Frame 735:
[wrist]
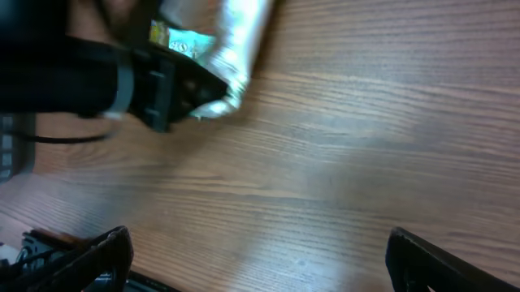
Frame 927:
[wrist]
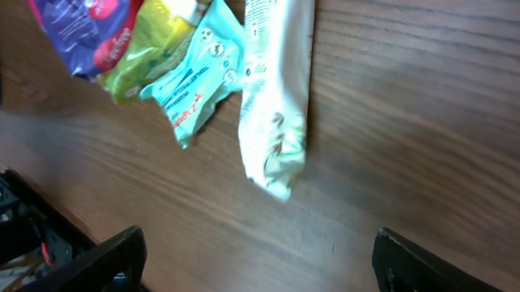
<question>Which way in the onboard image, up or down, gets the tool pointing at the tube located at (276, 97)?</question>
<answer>It's up.</answer>
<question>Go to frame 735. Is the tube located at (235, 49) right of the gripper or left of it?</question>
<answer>From what I can see, left.</answer>
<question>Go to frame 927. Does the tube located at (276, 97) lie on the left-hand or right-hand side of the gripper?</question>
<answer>From what I can see, right.</answer>
